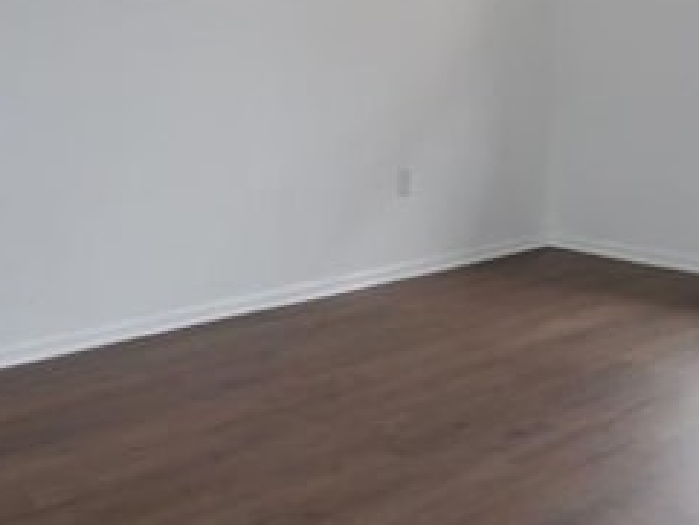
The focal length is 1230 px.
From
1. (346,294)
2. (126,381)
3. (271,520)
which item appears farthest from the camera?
(346,294)

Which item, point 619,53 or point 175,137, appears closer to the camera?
point 175,137

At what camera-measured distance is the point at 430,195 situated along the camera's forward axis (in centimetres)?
561

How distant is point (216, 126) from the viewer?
185 inches

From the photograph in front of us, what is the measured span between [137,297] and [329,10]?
140 centimetres

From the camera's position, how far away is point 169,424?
3.73m

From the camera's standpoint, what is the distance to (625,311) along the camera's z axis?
4938mm

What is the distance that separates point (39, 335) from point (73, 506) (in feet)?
4.20

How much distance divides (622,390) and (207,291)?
168 centimetres

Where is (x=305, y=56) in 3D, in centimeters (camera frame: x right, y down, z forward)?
(-17, -83, 496)

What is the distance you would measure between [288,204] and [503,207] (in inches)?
55.5

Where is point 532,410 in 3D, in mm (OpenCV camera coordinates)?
(567, 455, 3794)

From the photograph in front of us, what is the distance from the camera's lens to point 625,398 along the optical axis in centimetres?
389

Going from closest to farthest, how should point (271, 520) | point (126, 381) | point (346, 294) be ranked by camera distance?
point (271, 520) → point (126, 381) → point (346, 294)

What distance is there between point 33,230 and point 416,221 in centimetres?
188

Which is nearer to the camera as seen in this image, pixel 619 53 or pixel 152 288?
pixel 152 288

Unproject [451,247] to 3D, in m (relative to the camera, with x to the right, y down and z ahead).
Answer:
(0.48, -0.07, 5.78)

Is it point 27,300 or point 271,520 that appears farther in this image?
point 27,300

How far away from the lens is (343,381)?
4106 mm

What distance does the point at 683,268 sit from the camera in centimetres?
567

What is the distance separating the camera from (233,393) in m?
4.00

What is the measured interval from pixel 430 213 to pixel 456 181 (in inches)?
8.8

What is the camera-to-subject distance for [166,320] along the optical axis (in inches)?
185
